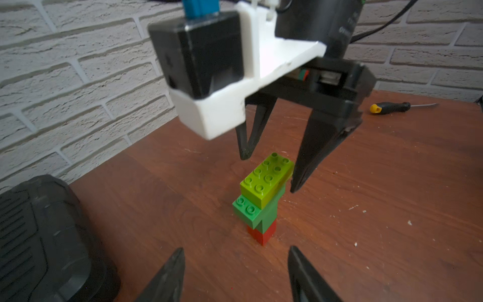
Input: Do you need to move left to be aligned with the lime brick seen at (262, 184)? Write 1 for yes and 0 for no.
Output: 0
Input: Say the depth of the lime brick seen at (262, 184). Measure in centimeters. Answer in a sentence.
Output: I'd say 18 cm.
